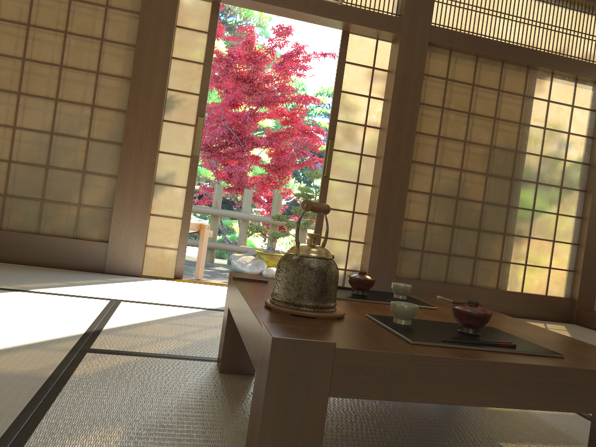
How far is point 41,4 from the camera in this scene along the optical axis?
3.76 meters

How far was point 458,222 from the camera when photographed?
4.53 metres

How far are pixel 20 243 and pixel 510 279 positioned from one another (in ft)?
13.3

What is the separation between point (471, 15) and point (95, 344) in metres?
4.08

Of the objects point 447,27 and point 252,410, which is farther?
point 447,27

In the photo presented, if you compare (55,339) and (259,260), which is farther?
(259,260)

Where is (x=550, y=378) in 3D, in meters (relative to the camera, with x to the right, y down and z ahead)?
(0.55, 0.34, 1.13)

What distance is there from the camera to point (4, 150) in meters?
3.74

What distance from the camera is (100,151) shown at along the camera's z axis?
12.7ft

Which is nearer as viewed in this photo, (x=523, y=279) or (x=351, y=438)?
(x=351, y=438)

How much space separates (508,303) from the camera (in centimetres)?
461

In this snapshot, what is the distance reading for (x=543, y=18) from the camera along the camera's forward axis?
15.2ft

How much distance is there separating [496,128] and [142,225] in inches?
123

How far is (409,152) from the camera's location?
14.1 ft

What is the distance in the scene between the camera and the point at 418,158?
14.5 ft

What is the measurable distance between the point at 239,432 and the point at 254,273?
174 inches

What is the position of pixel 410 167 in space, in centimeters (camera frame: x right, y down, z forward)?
(94, -46, 432)

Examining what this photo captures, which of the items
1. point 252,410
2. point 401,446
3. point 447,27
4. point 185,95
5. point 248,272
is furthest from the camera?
point 248,272

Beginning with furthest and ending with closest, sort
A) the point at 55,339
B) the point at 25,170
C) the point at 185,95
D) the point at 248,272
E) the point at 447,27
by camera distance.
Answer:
the point at 248,272
the point at 447,27
the point at 185,95
the point at 25,170
the point at 55,339

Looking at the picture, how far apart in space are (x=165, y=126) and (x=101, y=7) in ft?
3.17

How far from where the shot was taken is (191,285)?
3.81m

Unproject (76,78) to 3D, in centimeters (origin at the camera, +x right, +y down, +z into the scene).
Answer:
(-164, -107, 383)

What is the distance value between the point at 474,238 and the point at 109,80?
129 inches
